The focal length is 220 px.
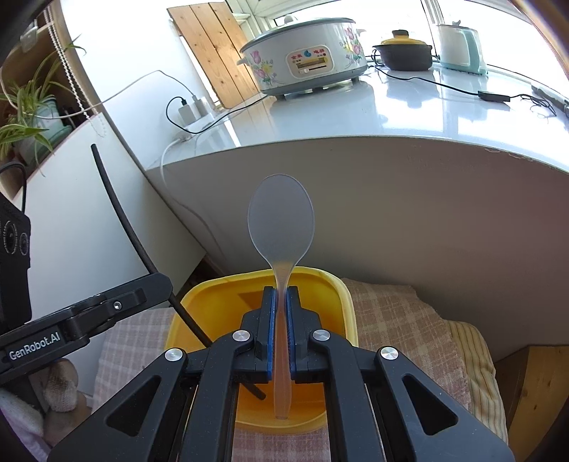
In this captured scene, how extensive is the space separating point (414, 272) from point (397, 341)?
9.3 cm

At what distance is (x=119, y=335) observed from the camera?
349 mm

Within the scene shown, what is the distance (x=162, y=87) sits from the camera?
1.337ft

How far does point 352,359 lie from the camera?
6.4 cm

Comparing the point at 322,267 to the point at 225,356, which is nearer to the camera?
the point at 225,356

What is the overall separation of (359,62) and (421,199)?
0.335m

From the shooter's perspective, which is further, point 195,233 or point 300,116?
point 195,233

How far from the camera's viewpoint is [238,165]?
0.276 metres

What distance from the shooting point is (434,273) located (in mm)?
225

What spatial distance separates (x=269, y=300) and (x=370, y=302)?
207 mm

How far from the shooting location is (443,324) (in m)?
0.191

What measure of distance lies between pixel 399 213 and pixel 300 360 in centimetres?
18.7

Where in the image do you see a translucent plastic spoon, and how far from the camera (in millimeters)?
[281,220], 139 millimeters

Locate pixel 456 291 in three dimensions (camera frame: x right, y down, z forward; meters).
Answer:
(0.242, 0.076, 0.221)

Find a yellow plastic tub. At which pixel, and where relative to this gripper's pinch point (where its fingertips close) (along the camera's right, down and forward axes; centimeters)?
[341, 291], offset (3.8, -0.1, 0.3)

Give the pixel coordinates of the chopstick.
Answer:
(121, 213)

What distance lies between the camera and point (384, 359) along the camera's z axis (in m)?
0.062

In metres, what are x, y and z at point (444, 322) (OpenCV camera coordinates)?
(0.200, 0.105, 0.195)

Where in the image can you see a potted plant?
(25, 107)

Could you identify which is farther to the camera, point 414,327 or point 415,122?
point 414,327

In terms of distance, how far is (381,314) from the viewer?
9.51 inches
